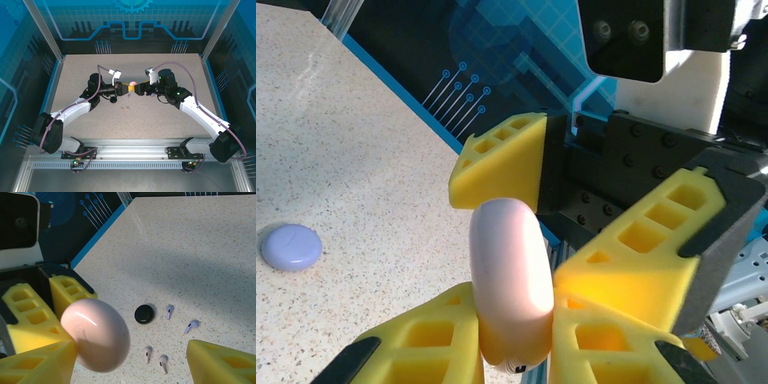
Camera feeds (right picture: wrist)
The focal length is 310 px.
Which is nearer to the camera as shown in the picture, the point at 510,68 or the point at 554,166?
the point at 554,166

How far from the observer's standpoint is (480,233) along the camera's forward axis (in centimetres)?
7.8

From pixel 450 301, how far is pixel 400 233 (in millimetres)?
372

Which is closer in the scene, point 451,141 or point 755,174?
point 755,174

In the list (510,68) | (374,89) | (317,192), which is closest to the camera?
(317,192)

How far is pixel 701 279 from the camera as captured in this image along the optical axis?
0.087 meters

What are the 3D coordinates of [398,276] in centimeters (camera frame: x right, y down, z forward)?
(-13.9, 10.4, 38.0)

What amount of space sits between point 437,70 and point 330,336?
1.873ft

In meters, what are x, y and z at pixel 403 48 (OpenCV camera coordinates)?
(-0.241, -0.318, 0.688)

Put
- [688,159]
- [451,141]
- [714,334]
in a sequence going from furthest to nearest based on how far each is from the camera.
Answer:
[714,334]
[451,141]
[688,159]

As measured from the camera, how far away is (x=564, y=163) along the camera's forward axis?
18.4 cm

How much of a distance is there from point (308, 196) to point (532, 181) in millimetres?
316

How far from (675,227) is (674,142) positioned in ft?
0.176

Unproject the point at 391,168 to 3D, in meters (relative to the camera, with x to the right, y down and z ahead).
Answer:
(-0.194, -0.037, 0.500)

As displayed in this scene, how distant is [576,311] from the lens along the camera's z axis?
7.4cm

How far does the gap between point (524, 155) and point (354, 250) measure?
28.9 cm

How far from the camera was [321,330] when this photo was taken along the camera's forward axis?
28.6 cm

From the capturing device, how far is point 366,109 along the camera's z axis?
1.806 ft

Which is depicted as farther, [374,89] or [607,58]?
[374,89]

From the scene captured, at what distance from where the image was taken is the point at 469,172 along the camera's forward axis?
0.471 feet

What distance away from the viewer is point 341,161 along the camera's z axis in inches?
17.13

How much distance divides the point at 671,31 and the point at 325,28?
0.731 metres

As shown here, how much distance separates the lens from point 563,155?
181mm
